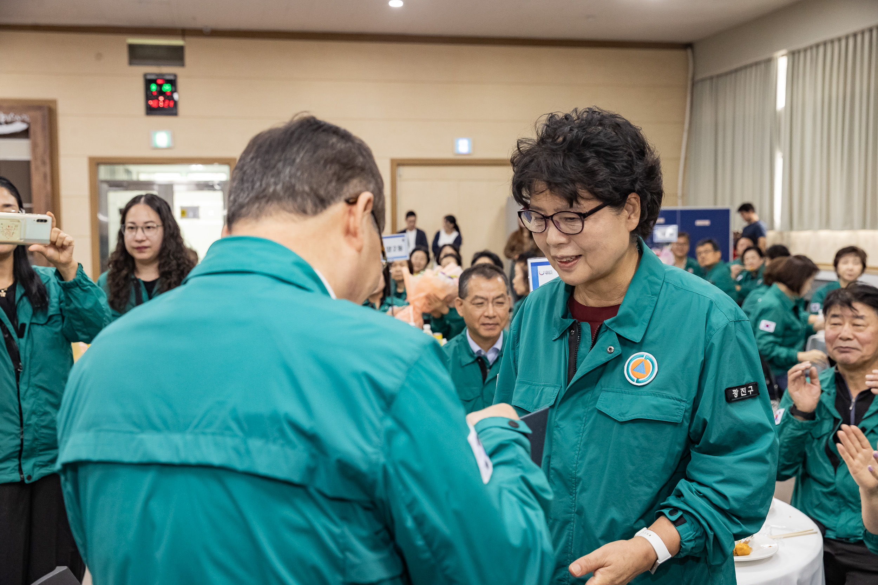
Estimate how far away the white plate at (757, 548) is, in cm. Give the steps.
Endpoints: (733, 557), (778, 544)
Real size: about 13.7 cm
Size in the image = sqrt((778 - 733)^2 + (557 - 544)^2) = 47 px
Focal length: about 680 px
Distance from the camera = focal length * real size / size in the image = 680 * 13.7 / 47 = 198.2 cm
